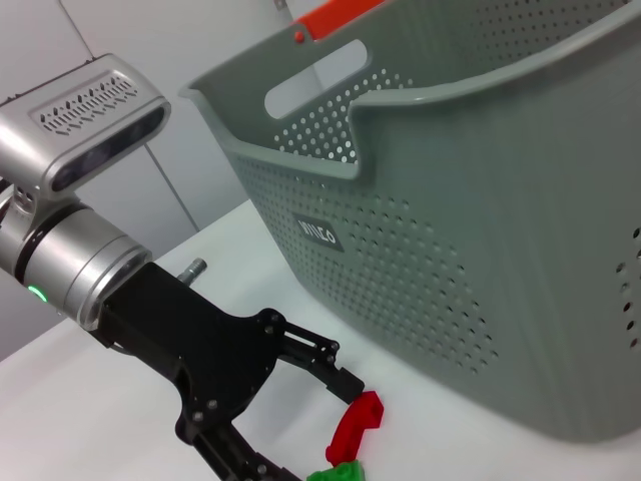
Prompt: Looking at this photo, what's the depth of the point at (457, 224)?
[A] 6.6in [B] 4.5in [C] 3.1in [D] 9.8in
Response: [D]

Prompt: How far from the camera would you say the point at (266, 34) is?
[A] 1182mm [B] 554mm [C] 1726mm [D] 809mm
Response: [D]

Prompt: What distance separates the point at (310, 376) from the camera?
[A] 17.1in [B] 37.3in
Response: [A]

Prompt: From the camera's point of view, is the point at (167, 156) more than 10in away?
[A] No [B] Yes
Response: [B]

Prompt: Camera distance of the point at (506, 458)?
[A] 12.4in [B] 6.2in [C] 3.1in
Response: [A]

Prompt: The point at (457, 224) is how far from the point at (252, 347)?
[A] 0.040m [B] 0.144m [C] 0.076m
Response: [B]

